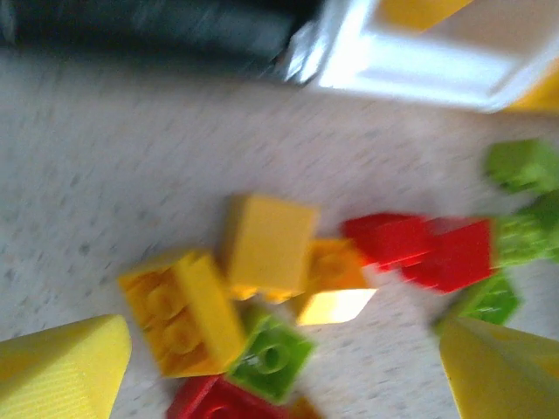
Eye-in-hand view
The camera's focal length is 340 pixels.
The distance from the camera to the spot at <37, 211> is 136 mm.
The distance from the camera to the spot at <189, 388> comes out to 150 mm.
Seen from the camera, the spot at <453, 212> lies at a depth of 217 mm.
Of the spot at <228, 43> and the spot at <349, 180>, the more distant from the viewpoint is the spot at <349, 180>.
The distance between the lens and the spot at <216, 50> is 126 mm.
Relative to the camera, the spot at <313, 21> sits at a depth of 124 mm.
